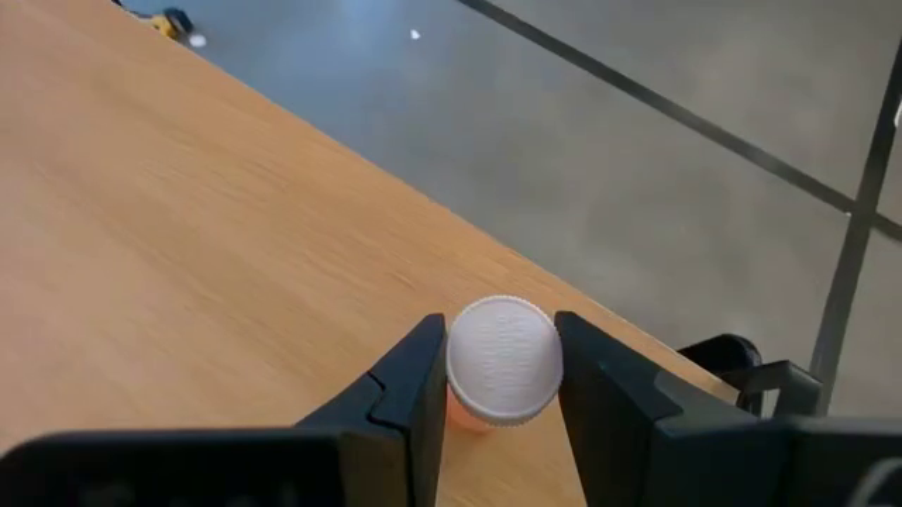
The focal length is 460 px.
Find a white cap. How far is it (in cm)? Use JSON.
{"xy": [503, 358], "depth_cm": 9.6}
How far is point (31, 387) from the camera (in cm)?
14.0
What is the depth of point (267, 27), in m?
1.488
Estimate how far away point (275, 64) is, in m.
1.429
